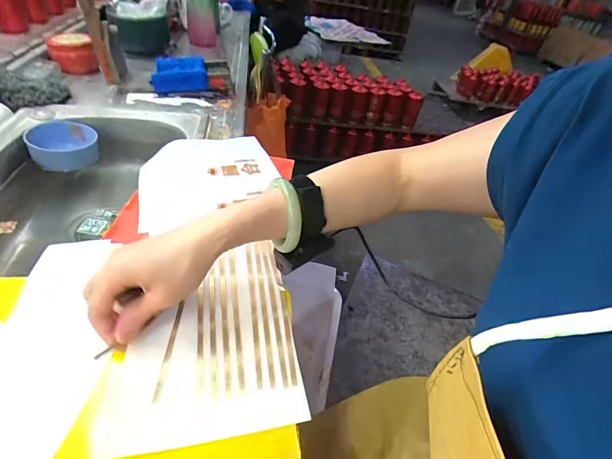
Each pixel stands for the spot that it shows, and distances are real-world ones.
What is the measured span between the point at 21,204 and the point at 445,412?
26.42 inches

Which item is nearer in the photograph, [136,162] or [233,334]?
[233,334]

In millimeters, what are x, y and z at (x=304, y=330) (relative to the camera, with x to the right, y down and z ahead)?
(-6, 301, 1035)

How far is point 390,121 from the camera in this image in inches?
76.00

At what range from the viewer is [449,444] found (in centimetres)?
18.8

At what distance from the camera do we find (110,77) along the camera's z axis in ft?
2.532

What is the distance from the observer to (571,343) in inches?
6.32

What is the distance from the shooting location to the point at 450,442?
187 mm

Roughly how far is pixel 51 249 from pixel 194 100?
1.663 feet

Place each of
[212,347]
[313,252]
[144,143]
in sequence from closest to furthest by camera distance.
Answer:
[212,347], [313,252], [144,143]

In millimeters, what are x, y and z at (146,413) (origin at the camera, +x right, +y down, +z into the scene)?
(-137, 158, 299)

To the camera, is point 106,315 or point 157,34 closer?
point 106,315

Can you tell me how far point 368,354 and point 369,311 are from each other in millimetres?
165

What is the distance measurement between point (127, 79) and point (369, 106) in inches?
50.07

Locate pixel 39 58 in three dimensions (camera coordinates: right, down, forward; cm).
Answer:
(-57.8, -37.1, 75.2)

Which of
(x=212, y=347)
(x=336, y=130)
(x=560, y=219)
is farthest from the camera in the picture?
(x=336, y=130)

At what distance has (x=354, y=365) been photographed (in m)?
0.998

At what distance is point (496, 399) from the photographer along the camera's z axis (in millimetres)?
172

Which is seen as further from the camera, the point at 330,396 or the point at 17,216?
the point at 330,396

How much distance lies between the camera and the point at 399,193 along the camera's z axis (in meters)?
0.363

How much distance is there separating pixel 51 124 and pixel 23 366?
1.754ft

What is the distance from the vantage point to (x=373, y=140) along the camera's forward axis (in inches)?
73.54

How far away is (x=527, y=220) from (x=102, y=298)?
33.3 centimetres
